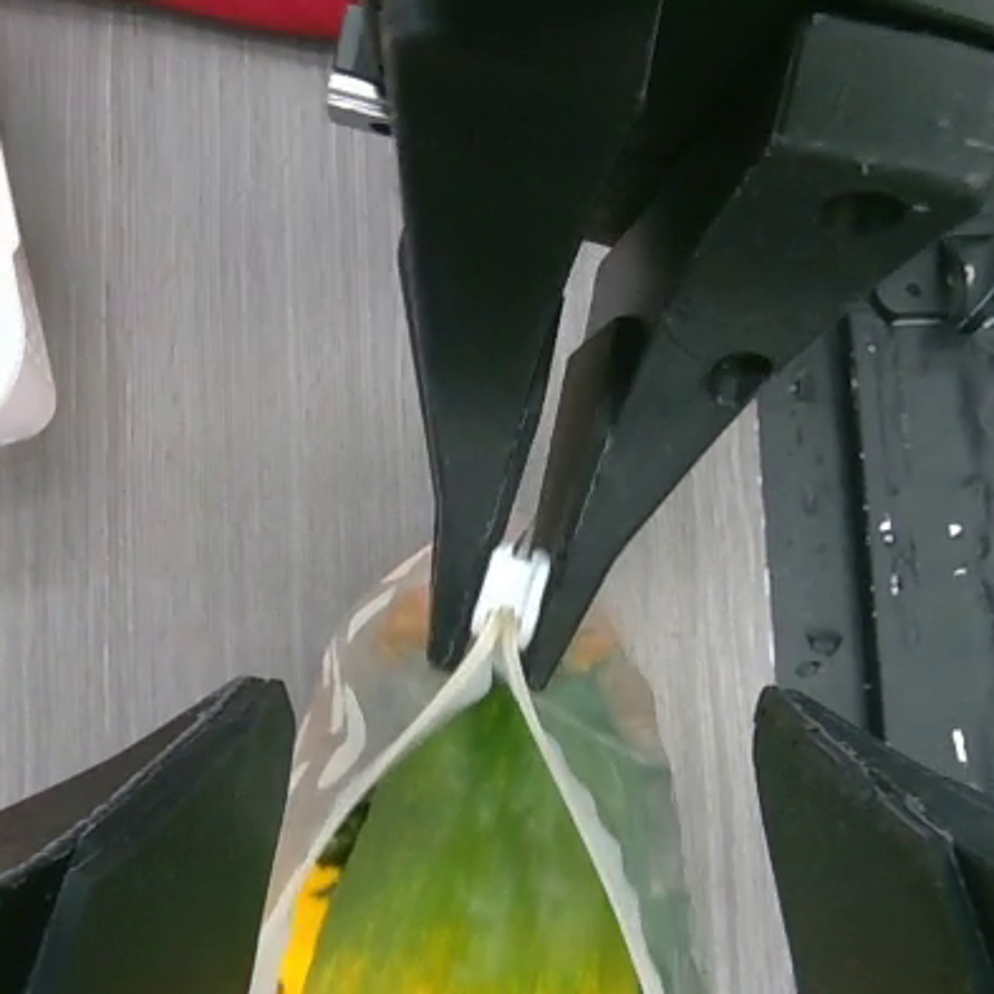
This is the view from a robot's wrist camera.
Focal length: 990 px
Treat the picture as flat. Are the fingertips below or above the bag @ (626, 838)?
above

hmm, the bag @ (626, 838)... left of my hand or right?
right

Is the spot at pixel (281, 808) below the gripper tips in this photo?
yes

